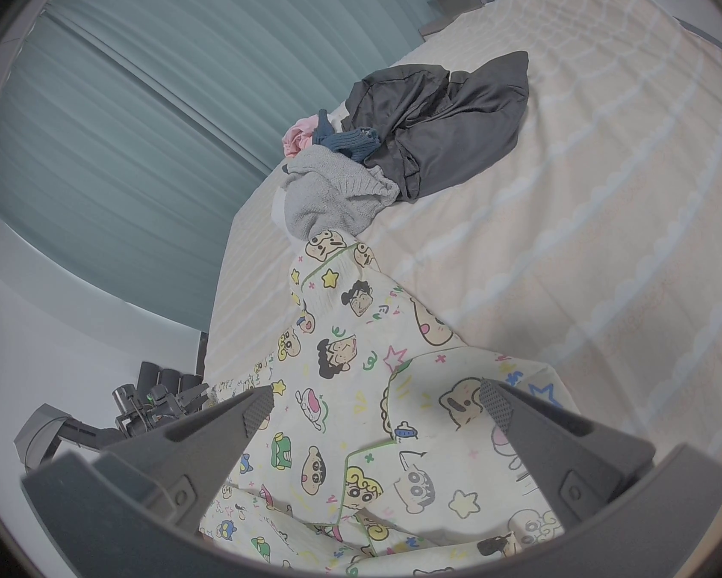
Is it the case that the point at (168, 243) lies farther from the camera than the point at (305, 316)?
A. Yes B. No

A

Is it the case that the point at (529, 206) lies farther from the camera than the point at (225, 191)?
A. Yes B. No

B

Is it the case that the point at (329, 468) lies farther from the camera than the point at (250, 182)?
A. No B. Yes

A

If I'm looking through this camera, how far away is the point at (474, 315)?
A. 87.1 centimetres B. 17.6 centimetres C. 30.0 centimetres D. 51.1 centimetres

B

